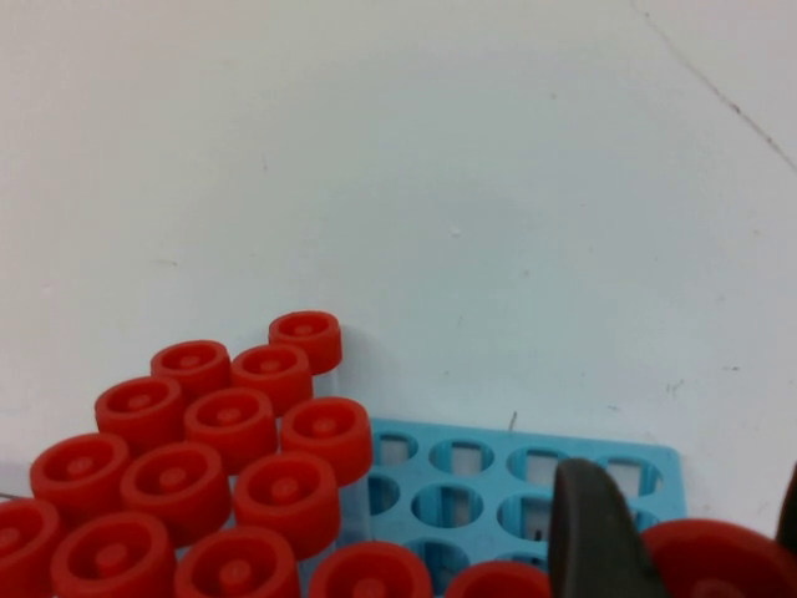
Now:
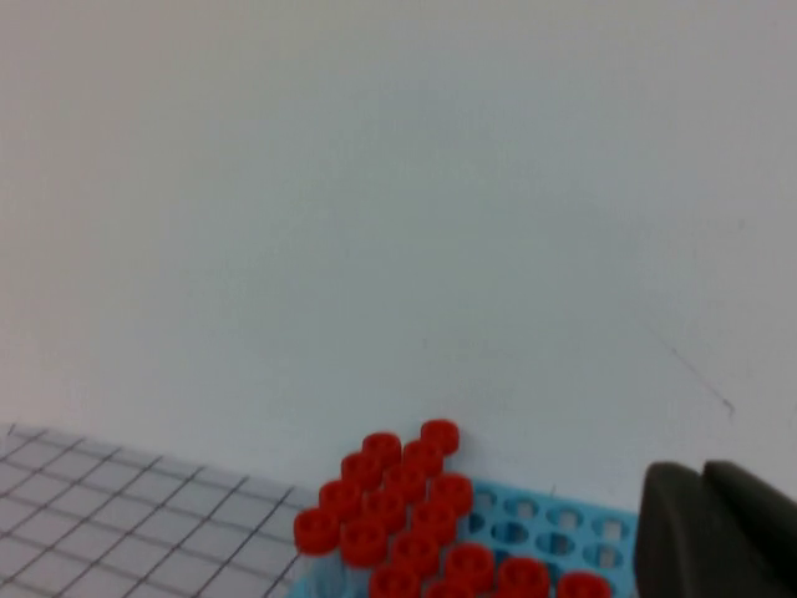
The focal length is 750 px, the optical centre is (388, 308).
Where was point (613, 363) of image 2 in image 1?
[628, 158]
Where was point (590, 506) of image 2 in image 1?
[583, 442]
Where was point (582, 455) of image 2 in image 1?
[565, 350]
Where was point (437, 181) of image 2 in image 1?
out of view
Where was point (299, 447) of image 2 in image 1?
[54, 394]
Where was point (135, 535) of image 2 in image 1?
out of view
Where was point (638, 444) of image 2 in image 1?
[670, 317]
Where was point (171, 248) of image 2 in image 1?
out of view
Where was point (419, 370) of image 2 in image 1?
[257, 217]
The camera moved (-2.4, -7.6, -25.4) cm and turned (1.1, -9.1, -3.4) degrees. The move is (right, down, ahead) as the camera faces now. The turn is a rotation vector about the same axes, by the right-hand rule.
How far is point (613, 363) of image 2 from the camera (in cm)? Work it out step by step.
Same point in image 1: (628, 158)
Lens distortion: small
Without the rotation = (628, 158) rotated by (-1.1, 9.1, 3.4) degrees = (775, 182)
Parallax in y = 182 - 363 = -181 px
Pixels from centre = 182 - 308 = -126 px
Depth = (focal length * move down - pixels from centre * move ahead) / parallax = (750 * (-7.6) - (-126) * (-25.4)) / (-181) = (-5700 - 3200.4) / (-181) = -8900.4 / (-181) = 49.2 cm
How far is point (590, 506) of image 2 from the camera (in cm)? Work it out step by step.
Same point in image 1: (583, 442)
Lens distortion: small
Without the rotation = (583, 442) rotated by (-1.1, 9.1, 3.4) degrees = (708, 481)
Parallax in x = 708 - 590 = 118 px
Pixels from centre = 708 - 388 = 320 px
Depth = (focal length * move right - pixels from centre * move ahead) / parallax = (750 * (-2.4) - 320 * (-25.4)) / 118 = (-1800 - (-8128)) / 118 = 6328 / 118 = 53.6 cm
